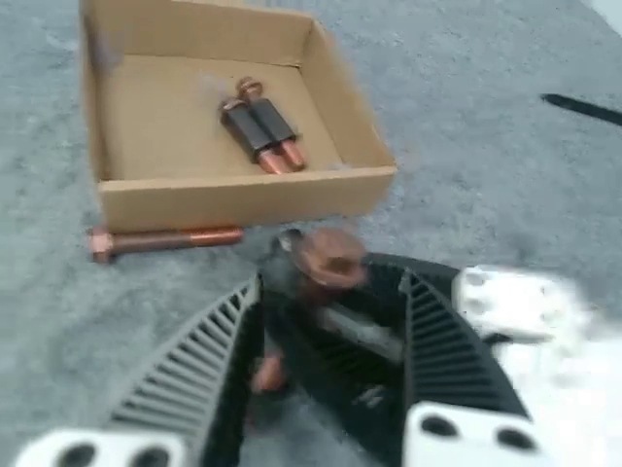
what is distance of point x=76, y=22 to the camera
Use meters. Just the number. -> 0.323
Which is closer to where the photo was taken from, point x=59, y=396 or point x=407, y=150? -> point x=59, y=396
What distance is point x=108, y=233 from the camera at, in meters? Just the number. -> 0.204
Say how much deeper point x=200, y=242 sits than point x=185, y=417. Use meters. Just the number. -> 0.144
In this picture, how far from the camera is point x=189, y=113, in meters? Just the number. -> 0.287
